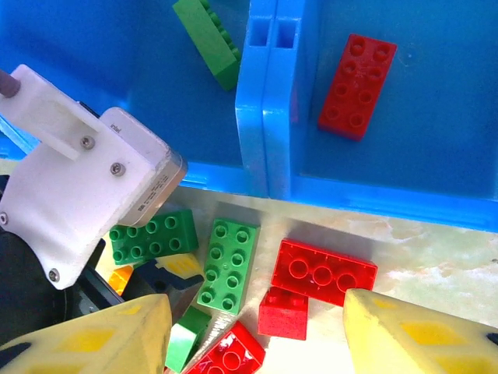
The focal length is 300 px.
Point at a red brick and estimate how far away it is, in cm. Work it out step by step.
Pixel: (358, 86)
Endpoints: (338, 134), (374, 39)
Size in pixels = √((374 - 338)² + (134 - 39)²) = 102 px
Real size ≈ 6.6 cm
Depth = focal length · real size / size in pixels = 300 · 6.6 / 102 = 19.4 cm
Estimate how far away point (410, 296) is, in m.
0.208
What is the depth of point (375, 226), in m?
0.214
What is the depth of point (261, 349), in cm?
21.9
